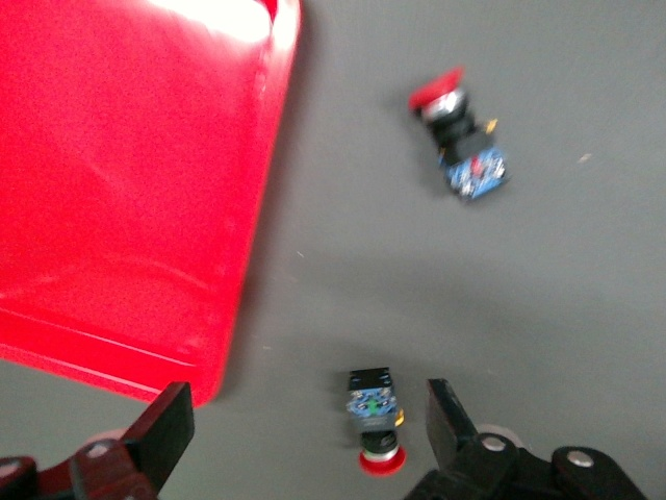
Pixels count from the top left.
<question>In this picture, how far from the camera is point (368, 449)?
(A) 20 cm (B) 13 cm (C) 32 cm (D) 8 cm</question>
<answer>C</answer>
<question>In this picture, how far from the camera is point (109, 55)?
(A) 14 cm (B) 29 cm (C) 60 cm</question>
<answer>B</answer>
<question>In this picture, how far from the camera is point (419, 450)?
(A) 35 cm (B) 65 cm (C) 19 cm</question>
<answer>A</answer>
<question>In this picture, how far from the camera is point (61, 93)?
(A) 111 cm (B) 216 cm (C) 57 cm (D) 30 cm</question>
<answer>D</answer>
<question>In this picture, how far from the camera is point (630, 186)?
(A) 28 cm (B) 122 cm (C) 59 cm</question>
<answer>A</answer>
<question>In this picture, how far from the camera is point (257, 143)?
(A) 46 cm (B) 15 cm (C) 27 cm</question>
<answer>C</answer>
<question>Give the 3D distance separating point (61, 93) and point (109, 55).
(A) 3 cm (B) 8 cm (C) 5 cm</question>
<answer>C</answer>
